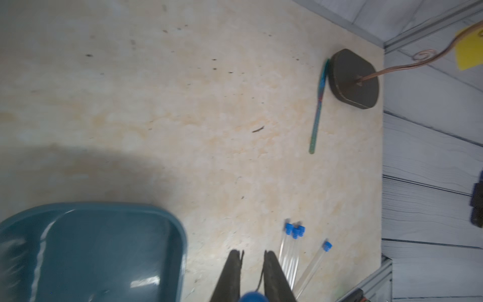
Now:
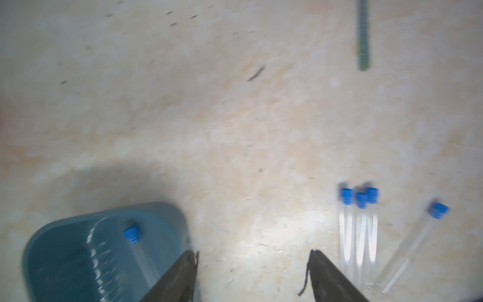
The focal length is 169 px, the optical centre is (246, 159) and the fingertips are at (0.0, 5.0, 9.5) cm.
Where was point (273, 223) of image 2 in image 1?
[239, 242]
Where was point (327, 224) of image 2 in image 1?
[273, 247]
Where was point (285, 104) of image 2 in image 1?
[269, 156]
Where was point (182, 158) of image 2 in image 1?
[185, 171]
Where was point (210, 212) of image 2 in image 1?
[194, 224]
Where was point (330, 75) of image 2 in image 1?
[295, 149]
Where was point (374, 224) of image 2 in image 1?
[297, 251]
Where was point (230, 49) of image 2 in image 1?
[247, 106]
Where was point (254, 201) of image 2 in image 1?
[231, 220]
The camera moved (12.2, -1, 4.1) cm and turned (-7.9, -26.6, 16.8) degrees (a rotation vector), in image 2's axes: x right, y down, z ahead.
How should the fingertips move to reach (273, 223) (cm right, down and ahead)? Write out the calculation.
Same point in image 1: (239, 242)
Lens distortion: small
Corrected for the turn = (239, 242) rotated by (7.9, 26.6, -16.8) degrees = (343, 209)
Shift in x = 343 - 273 = 70 px
Pixels from centre = 343 - 246 = 97 px
Depth = (focal length · move right - pixels from centre · move ahead) / shift = (169 · 12.2 - 97 · 4.1) / 70 = (2061.8 - 397.7) / 70 = 1664.1 / 70 = 23.8 cm
Right of the camera ≈ 3.7 cm
Down from the camera ≈ 8.4 cm
Offset = (right, down, depth) - fingertips = (3.7, 8.4, 23.8) - (0.0, 5.0, 9.5) = (3.7, 3.4, 14.3) cm
Would the fingertips close on that exact spot? no
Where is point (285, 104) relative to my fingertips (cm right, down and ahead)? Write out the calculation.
Same point in image 1: (269, 156)
Lens distortion: small
Corrected for the turn = (269, 156) rotated by (7.9, 26.6, -16.8) degrees = (355, 108)
Shift in x = 355 - 285 = 70 px
Pixels from centre = 355 - 246 = 109 px
Depth = (focal length · move right - pixels from centre · move ahead) / shift = (169 · 12.2 - 109 · 4.1) / 70 = (2061.8 - 446.9) / 70 = 1614.9 / 70 = 23.1 cm
Right of the camera ≈ 5.3 cm
Down from the camera ≈ -7.1 cm
Offset = (right, down, depth) - fingertips = (5.3, -7.1, 23.1) - (0.0, 5.0, 9.5) = (5.3, -12.1, 13.6) cm
Would the fingertips close on that exact spot? no
